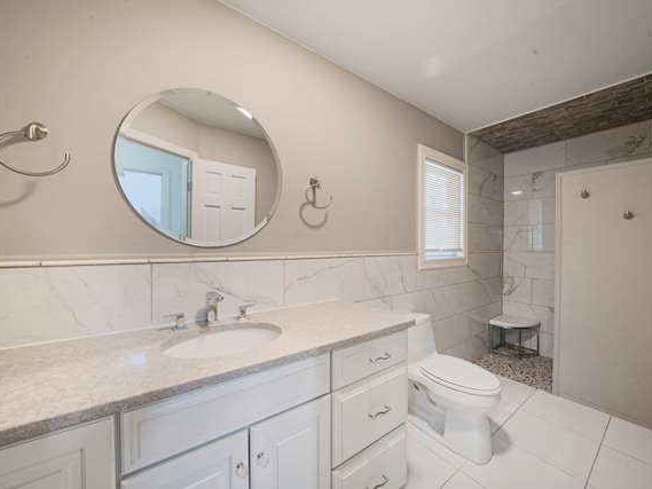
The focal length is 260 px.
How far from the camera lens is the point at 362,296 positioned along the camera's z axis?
5.80 feet

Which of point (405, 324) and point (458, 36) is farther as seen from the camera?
point (458, 36)

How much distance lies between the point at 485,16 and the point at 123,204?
6.30ft

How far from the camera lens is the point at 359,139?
70.2 inches

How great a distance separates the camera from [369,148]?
6.02 ft

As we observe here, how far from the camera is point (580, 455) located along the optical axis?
1.53 m

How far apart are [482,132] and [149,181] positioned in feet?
9.44

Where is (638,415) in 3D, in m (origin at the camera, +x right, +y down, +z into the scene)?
(2.16, 1.17, 1.74)

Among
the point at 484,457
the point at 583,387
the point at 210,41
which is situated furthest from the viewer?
the point at 583,387

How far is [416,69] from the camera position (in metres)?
1.74

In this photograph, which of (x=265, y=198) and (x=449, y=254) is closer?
(x=265, y=198)

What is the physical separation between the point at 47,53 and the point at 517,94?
2.70m

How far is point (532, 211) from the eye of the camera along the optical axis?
2942 millimetres

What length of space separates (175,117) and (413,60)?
1.44 meters

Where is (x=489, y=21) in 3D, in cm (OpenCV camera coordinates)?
(86, -117, 135)

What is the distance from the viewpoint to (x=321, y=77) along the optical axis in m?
1.62

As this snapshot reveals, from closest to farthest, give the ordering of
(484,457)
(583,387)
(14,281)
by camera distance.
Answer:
(14,281) → (484,457) → (583,387)

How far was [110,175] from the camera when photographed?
40.7 inches

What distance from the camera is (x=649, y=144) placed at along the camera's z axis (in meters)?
2.25

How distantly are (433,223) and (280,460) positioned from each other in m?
2.04

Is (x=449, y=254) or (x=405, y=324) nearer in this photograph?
(x=405, y=324)

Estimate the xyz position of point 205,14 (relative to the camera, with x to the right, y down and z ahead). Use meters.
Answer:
(-0.55, -1.06, 1.23)

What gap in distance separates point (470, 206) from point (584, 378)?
5.41 ft
